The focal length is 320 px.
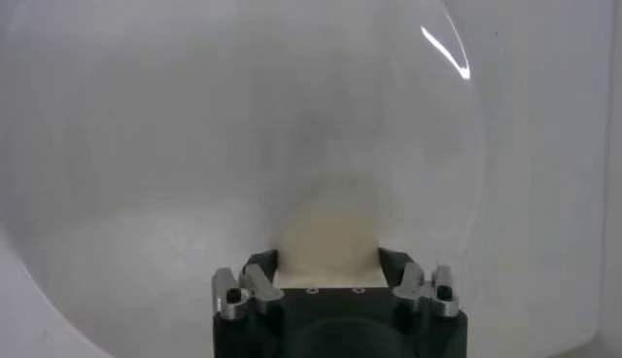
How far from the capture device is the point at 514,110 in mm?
283

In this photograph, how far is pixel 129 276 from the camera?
0.656 feet

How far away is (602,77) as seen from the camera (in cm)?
31.1

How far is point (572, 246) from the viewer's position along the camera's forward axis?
1.064 feet

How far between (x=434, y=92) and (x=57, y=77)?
0.248 m

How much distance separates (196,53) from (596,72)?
0.365m

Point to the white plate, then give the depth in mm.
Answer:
[147,147], 196 mm

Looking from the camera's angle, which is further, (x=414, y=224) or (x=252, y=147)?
(x=414, y=224)

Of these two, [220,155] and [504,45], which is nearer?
[220,155]

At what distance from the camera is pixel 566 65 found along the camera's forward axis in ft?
0.970

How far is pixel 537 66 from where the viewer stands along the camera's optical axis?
28.6cm

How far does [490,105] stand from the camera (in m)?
0.275

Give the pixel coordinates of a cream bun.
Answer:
(326, 238)

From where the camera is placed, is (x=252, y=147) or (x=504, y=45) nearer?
(x=252, y=147)

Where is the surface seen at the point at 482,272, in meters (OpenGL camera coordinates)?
(0.155, -0.080, -0.291)

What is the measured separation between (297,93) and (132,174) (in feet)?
0.387

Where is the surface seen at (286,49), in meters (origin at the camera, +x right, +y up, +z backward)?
(-0.018, 0.091, -0.215)

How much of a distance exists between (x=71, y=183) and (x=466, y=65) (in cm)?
29.0

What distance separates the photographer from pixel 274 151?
0.727 ft
